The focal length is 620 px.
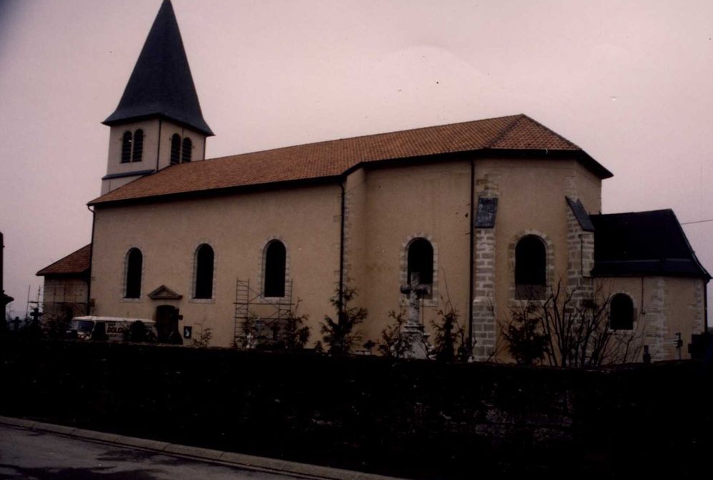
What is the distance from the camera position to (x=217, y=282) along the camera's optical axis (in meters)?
25.4

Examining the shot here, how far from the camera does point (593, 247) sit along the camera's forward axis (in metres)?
20.2

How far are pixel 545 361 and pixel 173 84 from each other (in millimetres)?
25228

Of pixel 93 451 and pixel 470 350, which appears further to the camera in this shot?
pixel 470 350

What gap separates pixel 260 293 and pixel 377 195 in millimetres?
5974

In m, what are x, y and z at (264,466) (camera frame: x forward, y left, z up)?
(7.79, 1.16, -2.85)

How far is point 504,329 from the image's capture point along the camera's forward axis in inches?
781

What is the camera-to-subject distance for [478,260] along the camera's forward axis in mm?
20347

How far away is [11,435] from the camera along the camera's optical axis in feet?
30.5

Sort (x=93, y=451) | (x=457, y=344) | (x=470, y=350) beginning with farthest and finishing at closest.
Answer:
(x=457, y=344) → (x=470, y=350) → (x=93, y=451)

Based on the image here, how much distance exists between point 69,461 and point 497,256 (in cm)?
1552

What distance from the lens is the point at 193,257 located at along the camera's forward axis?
86.5 ft

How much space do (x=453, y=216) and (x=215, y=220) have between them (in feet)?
33.9

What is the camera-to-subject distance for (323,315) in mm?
22510

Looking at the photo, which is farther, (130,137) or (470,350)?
(130,137)

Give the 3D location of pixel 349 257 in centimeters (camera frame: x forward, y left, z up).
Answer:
(2239, 26, -64)

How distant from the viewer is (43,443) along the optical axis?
8732 millimetres

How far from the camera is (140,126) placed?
3398 centimetres

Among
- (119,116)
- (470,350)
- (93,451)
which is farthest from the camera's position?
(119,116)

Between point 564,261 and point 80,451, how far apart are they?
52.6ft

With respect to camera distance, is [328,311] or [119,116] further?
[119,116]

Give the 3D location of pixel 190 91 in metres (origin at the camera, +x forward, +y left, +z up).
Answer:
(35.79, 9.52, 8.54)

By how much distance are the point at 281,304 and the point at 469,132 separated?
9744 mm
